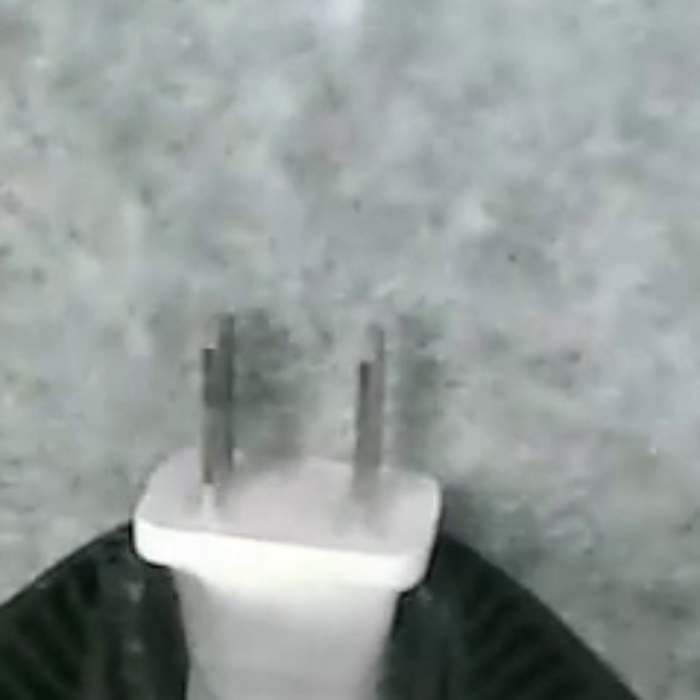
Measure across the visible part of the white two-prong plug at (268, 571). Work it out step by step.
Physical size ≈ 2.3 cm
Edges: (132, 524), (392, 614)
Apparent size = sqrt((392 - 132)^2 + (614 - 524)^2) = 275 px
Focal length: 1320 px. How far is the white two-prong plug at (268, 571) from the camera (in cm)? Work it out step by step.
Depth = focal length * physical size / apparent size = 1320 * 2.3 / 275 = 11.0 cm
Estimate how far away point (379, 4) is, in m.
0.094
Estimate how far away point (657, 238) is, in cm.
10.0
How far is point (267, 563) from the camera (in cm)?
10.7
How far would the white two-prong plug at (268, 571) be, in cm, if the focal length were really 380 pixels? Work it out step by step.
Depth = focal length * physical size / apparent size = 380 * 2.3 / 275 = 3.2 cm
